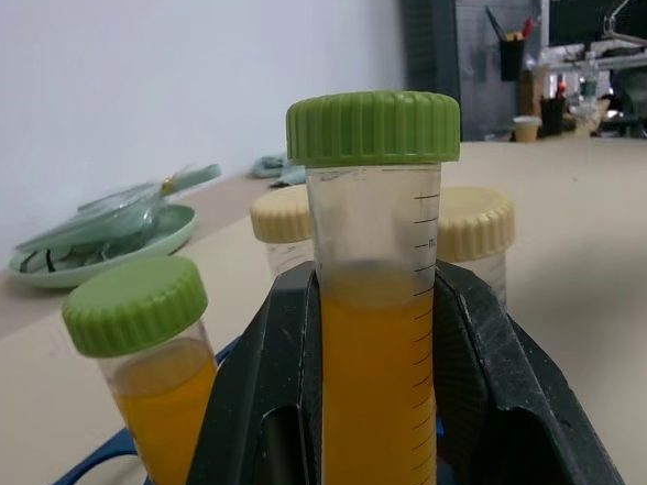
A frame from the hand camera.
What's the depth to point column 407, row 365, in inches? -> 3.2 in from the camera.
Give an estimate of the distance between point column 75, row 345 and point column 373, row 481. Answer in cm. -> Estimated: 7.9 cm.
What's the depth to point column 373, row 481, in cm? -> Roughly 9.0 cm.
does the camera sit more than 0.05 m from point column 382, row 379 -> Yes.
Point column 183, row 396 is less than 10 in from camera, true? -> Yes.
